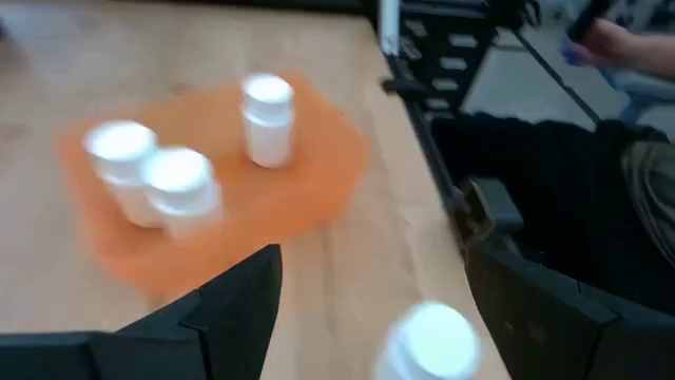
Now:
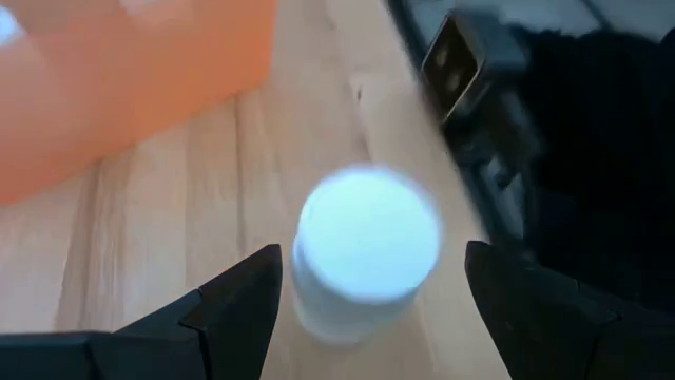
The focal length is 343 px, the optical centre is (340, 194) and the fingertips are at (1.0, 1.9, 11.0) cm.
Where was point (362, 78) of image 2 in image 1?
[407, 210]
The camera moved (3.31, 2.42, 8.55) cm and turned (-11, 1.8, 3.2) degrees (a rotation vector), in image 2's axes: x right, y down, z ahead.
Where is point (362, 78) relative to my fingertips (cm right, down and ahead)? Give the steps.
In image 1: (407, 210)
Lens distortion: small
Corrected for the turn = (407, 210) rotated by (11, -1.8, -3.2) degrees = (395, 140)
Disparity in y = 140 - 78 = 62 px
Pixels from centre = 140 - 194 = -54 px
Depth = (focal length * move down - pixels from centre * move ahead) / disparity = (343 * 2.42 - (-54) * 8.55) / 62 = (830.06 - (-461.7)) / 62 = 1291.76 / 62 = 20.8 cm
Right of the camera = (x - centre x) * depth / focal length = (362 - 340) * 20.8 / 343 = 1.3 cm
Down from the camera = (y - centre y) * depth / focal length = (78 - 194) * 20.8 / 343 = -7.0 cm
Offset = (right, down, depth) - fingertips = (1.3, -7.0, 20.8) - (1.0, 1.9, 11.0) = (0.3, -8.9, 9.8) cm
Would closing now pinch that exact spot? no
